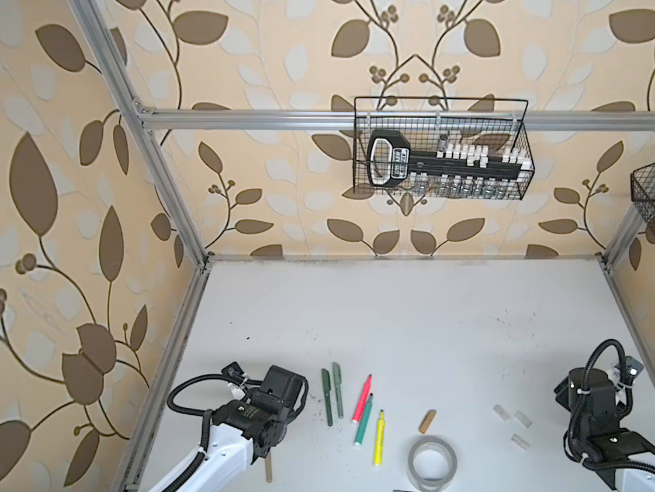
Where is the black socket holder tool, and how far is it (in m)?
(391, 162), 0.852 m
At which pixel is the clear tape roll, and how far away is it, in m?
(433, 463), 0.863 m
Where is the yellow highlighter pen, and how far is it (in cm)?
(379, 440), 89.0 cm
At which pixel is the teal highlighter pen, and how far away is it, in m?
(368, 408), 0.938 m
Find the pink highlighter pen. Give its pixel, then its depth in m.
(358, 412), 0.924 m
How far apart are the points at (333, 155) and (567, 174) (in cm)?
56.8
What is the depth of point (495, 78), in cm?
87.9
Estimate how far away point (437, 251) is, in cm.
124.6
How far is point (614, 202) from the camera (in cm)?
110.9
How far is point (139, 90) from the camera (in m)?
0.910
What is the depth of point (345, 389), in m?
0.968
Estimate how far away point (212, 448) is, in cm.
54.0
